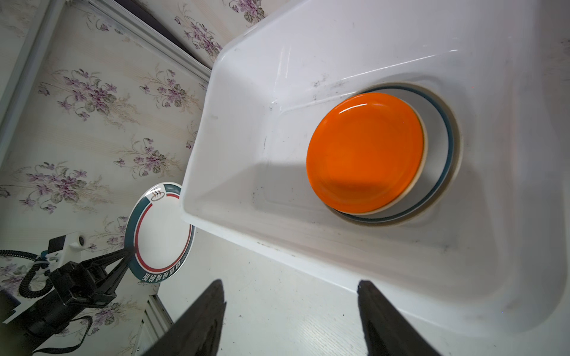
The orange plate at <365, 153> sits 212 mm from the gripper's fingertips.
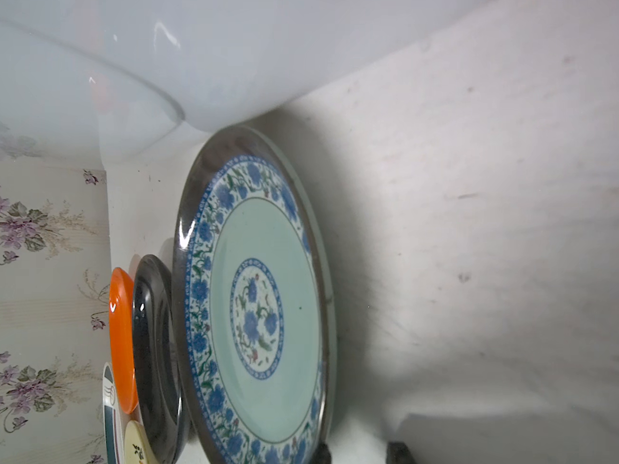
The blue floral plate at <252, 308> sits 80 mm from the gripper's fingertips.
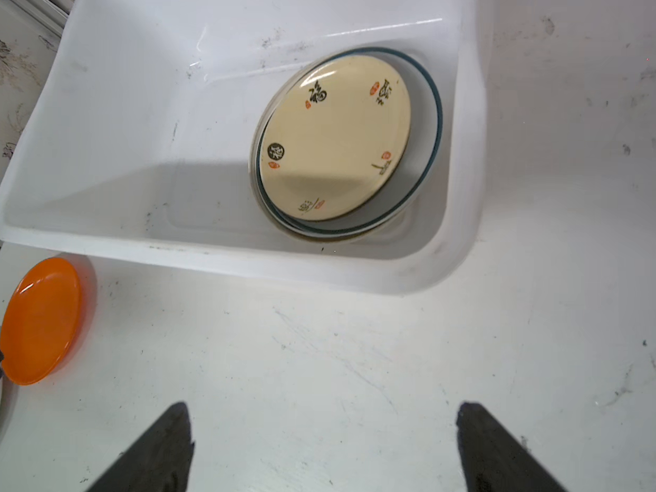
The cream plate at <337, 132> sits 270 mm from the gripper's fingertips.
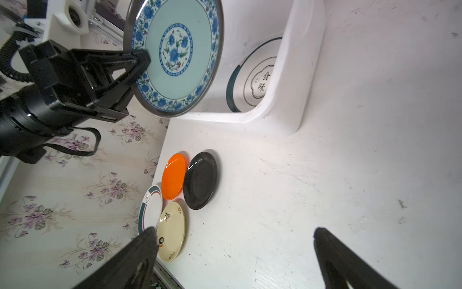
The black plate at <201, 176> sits 392 mm from the gripper's fingertips.
